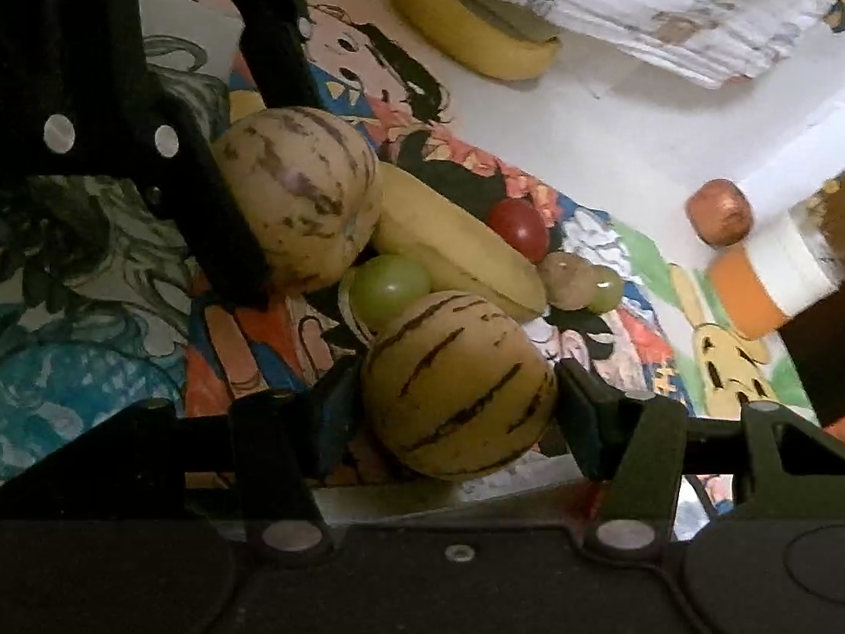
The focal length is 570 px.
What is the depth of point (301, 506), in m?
0.061
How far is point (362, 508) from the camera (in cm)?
12.8
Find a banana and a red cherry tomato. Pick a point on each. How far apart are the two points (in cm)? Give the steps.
Banana: pixel (501, 41), depth ~ 37.1 cm
Red cherry tomato: pixel (518, 223), depth ~ 25.2 cm
Gap across the image ~ 12.6 cm
Depth gap = 37.1 - 25.2 = 11.9 cm
Total distance = sqrt(gap across the image**2 + depth gap**2) = sqrt(12.6**2 + 11.9**2) = 17.3 cm
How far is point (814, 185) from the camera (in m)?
0.500
